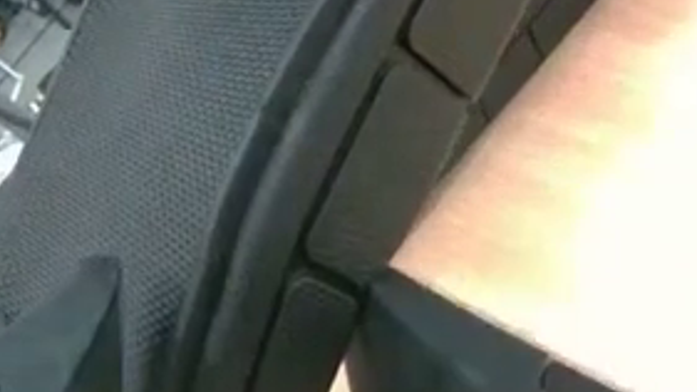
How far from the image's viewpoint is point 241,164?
0.10m

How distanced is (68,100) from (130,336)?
0.06m

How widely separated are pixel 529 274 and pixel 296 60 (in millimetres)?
150

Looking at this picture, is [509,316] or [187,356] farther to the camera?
[509,316]

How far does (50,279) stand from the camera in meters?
0.13

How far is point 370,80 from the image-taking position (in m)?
0.10

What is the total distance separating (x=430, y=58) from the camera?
10.1cm

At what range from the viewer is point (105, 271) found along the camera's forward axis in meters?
0.10

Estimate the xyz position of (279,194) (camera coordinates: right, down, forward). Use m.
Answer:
(-0.008, 0.000, 0.095)

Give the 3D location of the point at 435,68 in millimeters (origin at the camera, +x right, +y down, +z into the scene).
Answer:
(10, -16, 102)

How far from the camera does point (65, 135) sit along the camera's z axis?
14.3 centimetres

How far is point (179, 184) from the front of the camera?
112mm

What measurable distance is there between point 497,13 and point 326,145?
0.092 ft

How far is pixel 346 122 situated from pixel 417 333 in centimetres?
2.6

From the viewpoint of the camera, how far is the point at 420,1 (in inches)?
3.86

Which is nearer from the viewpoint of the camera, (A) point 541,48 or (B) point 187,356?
(B) point 187,356

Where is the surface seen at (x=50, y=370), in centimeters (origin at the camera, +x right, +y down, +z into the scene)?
(-2.7, 1.6, 7.0)

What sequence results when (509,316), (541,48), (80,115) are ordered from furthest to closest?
(541,48) → (509,316) → (80,115)

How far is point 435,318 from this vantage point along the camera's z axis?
0.09m

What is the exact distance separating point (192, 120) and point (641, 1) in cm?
19.5

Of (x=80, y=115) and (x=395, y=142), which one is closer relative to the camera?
(x=395, y=142)

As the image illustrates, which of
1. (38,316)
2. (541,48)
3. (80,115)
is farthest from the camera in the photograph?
(541,48)

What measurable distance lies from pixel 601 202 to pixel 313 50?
6.03 inches
